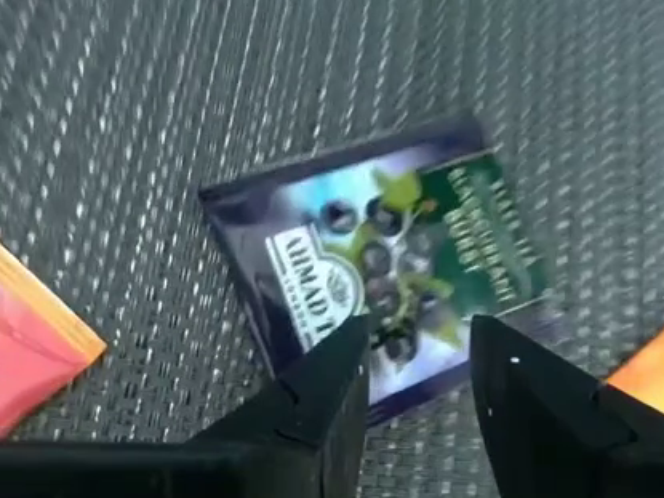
Compute the norm of the vector from point (176, 125) to point (319, 4). Use centimeters. A rough figure will do. 5 cm
Distance of point (543, 223) from the lens? Use centimeters. A rough figure will do. 15 cm
For point (386, 357) and point (650, 32), whose distance to the camera is larger? point (650, 32)
which is nearer, point (176, 125) or point (564, 162) point (176, 125)
